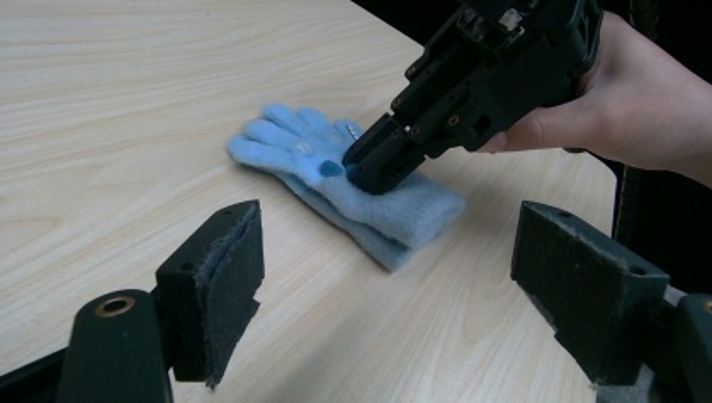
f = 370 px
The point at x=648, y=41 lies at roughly 173 mm from the camera.
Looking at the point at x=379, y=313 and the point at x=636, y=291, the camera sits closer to the point at x=636, y=291.
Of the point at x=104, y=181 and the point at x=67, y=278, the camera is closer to the point at x=67, y=278.
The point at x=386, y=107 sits 326 mm from the camera.
